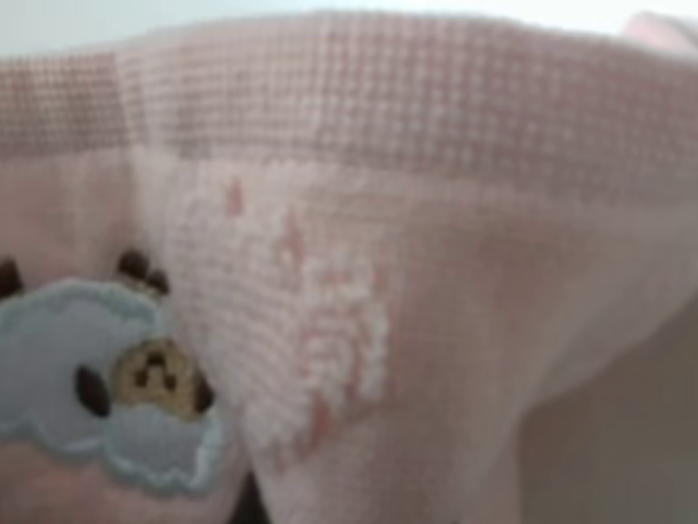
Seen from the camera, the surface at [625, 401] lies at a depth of 194 millimeters.
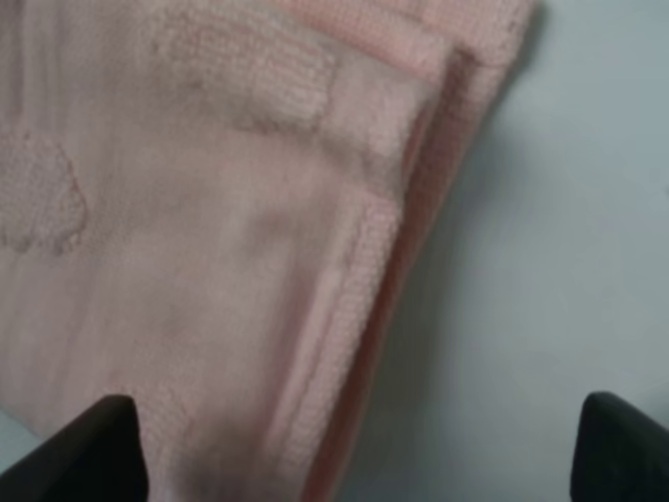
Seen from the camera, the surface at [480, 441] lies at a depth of 140 millimeters.
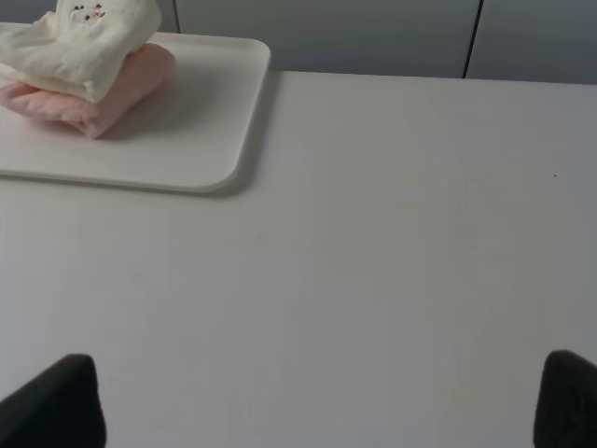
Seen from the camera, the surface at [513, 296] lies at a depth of 437 millimeters.
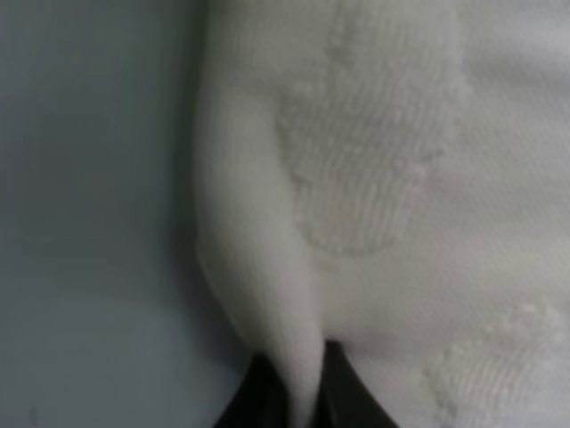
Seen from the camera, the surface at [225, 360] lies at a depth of 121 millimeters.
